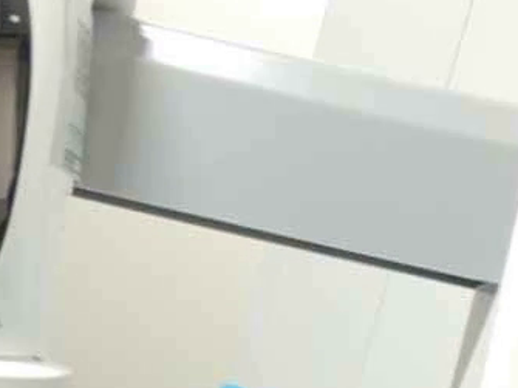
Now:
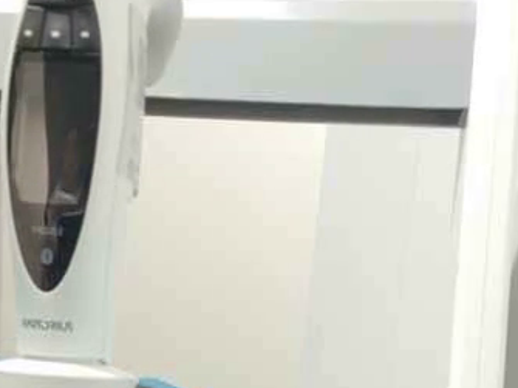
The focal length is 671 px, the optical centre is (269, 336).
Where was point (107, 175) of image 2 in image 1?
moved
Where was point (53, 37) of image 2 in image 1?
moved
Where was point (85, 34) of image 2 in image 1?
moved
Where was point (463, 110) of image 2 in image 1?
[489, 282]
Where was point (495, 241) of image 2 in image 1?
out of view
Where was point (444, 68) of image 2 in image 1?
[473, 215]
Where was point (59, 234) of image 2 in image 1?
moved
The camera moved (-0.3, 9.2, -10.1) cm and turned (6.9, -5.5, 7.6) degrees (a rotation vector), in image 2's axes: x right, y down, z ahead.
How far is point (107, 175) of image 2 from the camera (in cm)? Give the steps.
Same point in image 1: it moved, so can't triangulate
Depth ≈ 11.4 cm
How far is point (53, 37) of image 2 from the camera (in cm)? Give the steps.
Same point in image 1: it moved, so can't triangulate
Depth ≈ 10.9 cm
